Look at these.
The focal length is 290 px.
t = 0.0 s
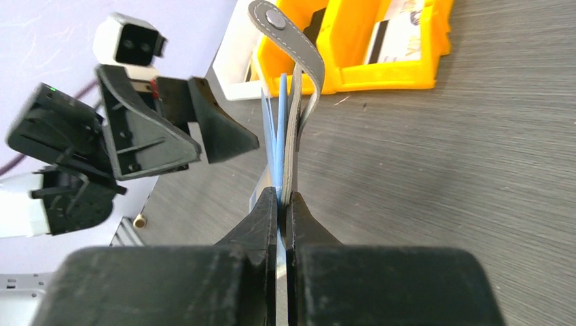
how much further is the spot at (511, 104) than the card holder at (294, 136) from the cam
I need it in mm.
135
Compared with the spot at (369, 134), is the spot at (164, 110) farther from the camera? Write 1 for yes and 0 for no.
0
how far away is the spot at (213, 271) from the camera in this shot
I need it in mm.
33
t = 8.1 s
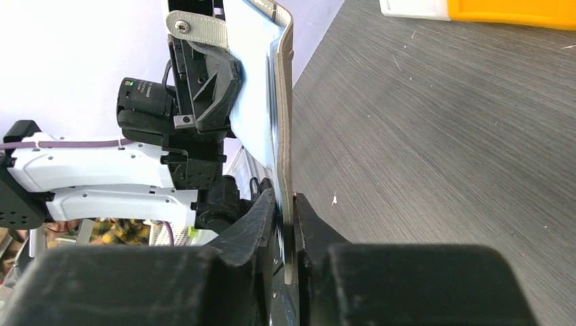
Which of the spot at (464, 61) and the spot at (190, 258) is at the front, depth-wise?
spot at (190, 258)
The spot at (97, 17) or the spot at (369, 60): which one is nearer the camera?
spot at (369, 60)
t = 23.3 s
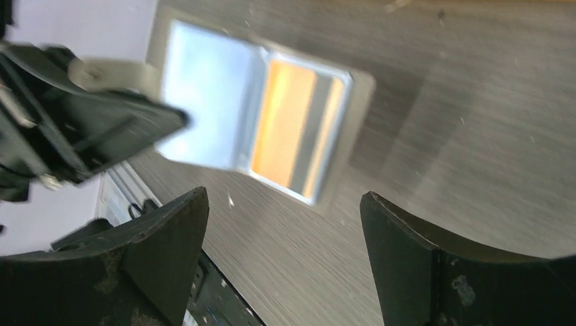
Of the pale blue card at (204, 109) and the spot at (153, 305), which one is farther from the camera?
pale blue card at (204, 109)
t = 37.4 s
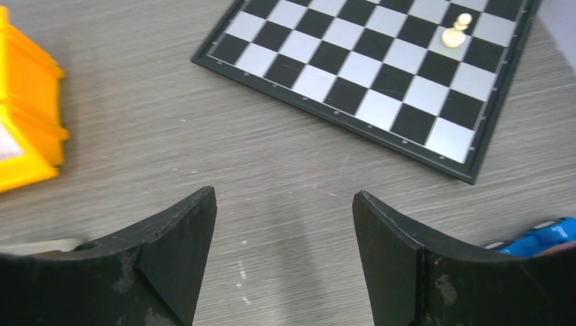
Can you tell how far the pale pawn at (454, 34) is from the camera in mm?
301
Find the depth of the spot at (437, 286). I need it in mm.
67
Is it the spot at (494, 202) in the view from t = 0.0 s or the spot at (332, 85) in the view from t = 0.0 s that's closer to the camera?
spot at (494, 202) in the view from t = 0.0 s
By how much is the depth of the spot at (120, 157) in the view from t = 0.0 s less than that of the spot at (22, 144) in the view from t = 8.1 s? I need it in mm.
98
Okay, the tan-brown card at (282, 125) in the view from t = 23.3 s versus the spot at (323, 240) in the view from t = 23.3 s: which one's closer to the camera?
tan-brown card at (282, 125) in the view from t = 23.3 s
